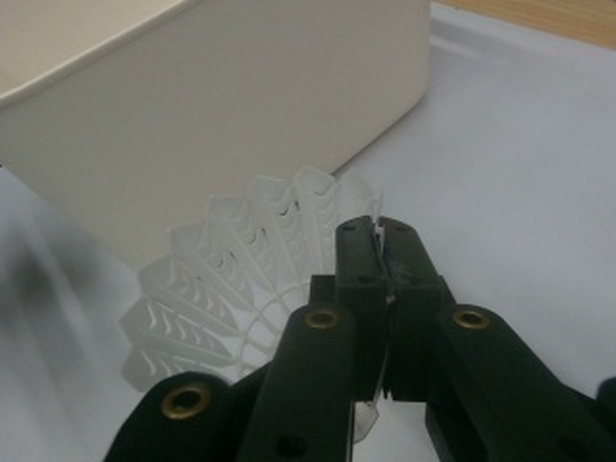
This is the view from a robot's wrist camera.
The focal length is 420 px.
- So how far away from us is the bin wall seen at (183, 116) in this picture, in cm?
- 18.2 cm
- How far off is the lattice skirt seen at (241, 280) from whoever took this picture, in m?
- 0.170 m
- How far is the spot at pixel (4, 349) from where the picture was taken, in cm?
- 27.4 cm
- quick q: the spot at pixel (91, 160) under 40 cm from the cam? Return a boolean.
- true
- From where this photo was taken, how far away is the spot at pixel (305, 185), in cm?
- 17.0 cm
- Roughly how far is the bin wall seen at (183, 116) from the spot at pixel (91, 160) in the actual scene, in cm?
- 4.1 cm
